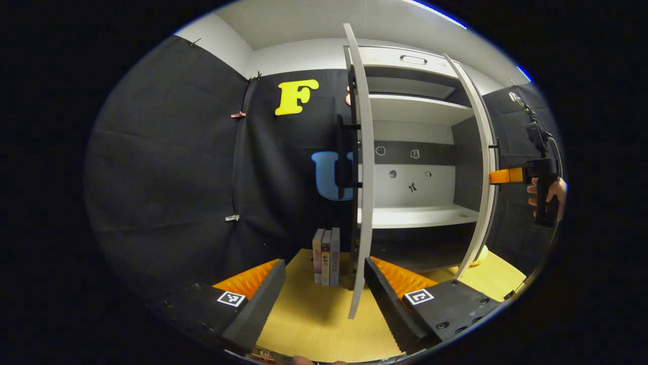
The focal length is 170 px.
how far away is the white cabinet near (420, 216) from the point at (288, 174)
[inches] 28.4
What distance separates the white cabinet near (420, 216) from the camera (inches)? 19.1
Between the point at (407, 169) and the point at (288, 174), which is further from where the shot was taken? point at (288, 174)
Let me know the depth of the point at (200, 129). [inches] 23.3
What's the depth of the point at (206, 275) in this frame (inches)? 22.0
